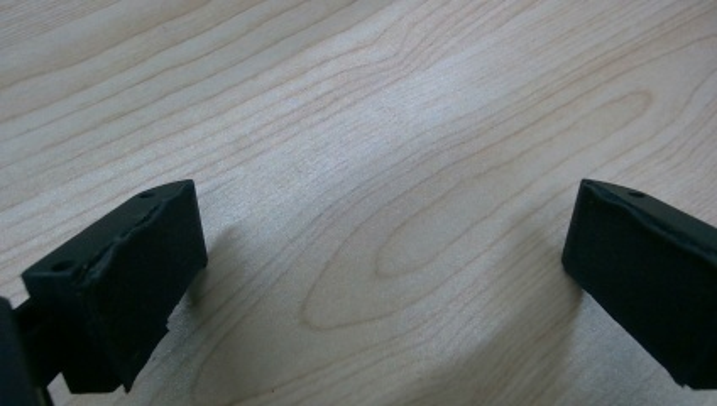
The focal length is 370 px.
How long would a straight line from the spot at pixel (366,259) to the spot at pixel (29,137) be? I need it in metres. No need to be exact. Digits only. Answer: 0.11
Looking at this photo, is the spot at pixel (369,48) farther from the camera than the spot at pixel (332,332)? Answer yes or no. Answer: Yes
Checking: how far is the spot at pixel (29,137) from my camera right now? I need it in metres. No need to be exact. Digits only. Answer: 0.11
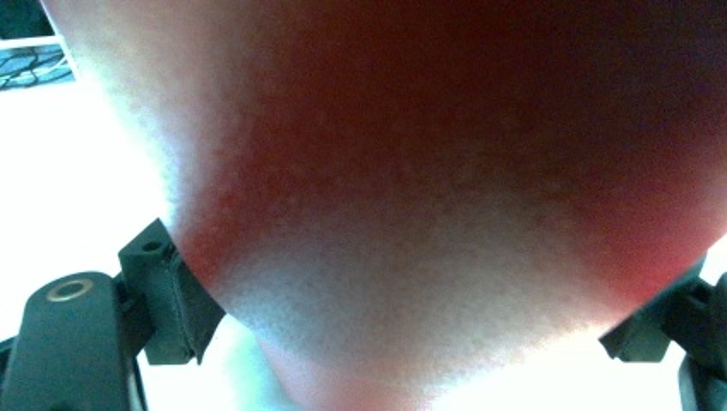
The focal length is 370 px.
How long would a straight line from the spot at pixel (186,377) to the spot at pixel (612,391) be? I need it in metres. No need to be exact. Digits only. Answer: 0.17
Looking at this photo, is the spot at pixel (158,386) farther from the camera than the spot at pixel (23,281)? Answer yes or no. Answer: No
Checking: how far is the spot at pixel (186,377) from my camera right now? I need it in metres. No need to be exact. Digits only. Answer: 0.14
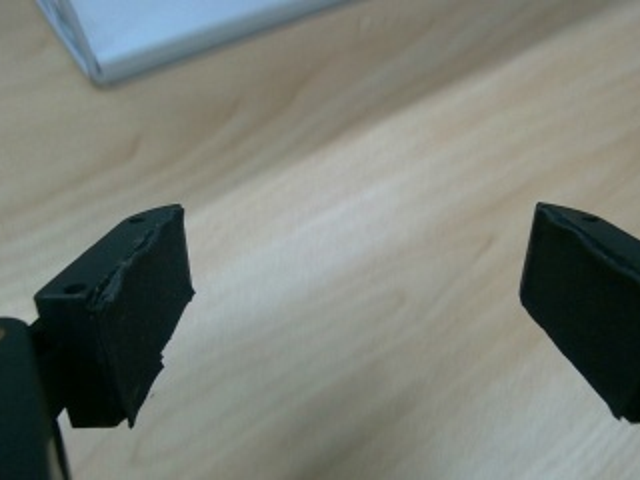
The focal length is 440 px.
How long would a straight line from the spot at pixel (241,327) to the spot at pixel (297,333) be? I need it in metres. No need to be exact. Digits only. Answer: 0.02
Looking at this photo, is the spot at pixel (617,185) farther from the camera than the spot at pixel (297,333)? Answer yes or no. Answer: Yes
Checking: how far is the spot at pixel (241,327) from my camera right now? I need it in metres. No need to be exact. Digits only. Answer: 0.16
